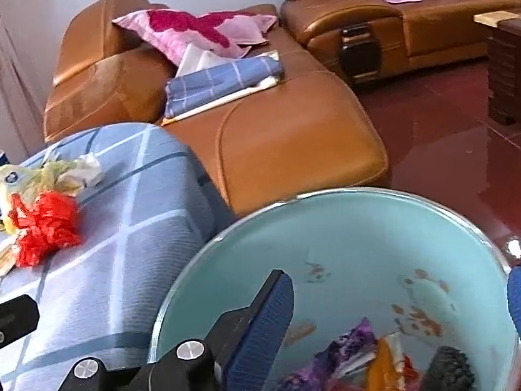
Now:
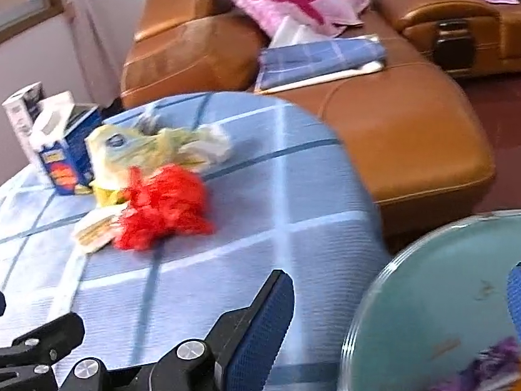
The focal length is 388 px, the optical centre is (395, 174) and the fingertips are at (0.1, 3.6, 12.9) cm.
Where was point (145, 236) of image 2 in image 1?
[35, 253]
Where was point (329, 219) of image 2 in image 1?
[157, 218]
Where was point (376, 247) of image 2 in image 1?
[193, 237]
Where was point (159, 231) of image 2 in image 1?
[45, 247]
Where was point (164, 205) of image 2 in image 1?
[43, 224]
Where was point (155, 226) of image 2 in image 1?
[41, 243]
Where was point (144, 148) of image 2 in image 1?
[33, 181]
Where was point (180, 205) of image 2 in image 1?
[54, 223]
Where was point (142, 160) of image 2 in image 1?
[33, 191]
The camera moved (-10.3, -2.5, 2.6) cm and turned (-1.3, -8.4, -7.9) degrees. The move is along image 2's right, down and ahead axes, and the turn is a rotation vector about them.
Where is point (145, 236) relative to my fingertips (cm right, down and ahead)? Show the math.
Same point in image 1: (35, 253)
Lens distortion: large, but it has little effect on this depth
Without the rotation = (35, 253) rotated by (1.3, 8.4, 7.9) degrees = (124, 195)
Shift in y = 195 - 236 = -41 px
Pixels from centre = 195 - 174 = 21 px
Depth = (focal length * move down - pixels from centre * move ahead) / shift = (388 * (-2.5) - 21 * 2.6) / (-41) = (-970 - 54.6) / (-41) = -1024.6 / (-41) = 25.0 cm
Right of the camera ~ -19.3 cm
Down from the camera ~ 4.7 cm
Offset = (right, down, depth) - fingertips = (-19.3, 4.7, 25.0) - (0.1, 3.6, 12.9) = (-19.4, 1.1, 12.1) cm
Between the fingers? no
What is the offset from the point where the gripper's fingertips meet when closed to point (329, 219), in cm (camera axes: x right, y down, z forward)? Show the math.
Same point in image 1: (157, 218)
Lens distortion: too large to triangulate
Depth ~ 25.4 cm
Right of the camera = (x - centre x) * depth / focal length = (329 - 395) * 25.4 / 388 = -4.3 cm
Down from the camera = (y - centre y) * depth / focal length = (219 - 174) * 25.4 / 388 = 2.9 cm
Offset = (right, down, depth) - fingertips = (-4.3, 2.9, 25.4) - (0.1, 3.6, 12.9) = (-4.4, -0.7, 12.5) cm
Between the fingers? no
